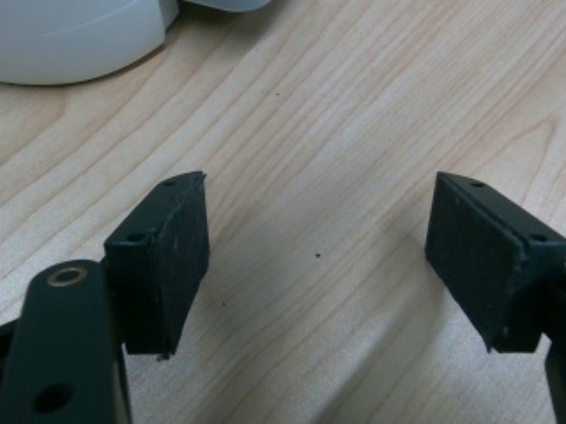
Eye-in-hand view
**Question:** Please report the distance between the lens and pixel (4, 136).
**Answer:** 0.122 m.

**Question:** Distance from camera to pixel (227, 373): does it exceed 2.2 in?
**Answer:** Yep.

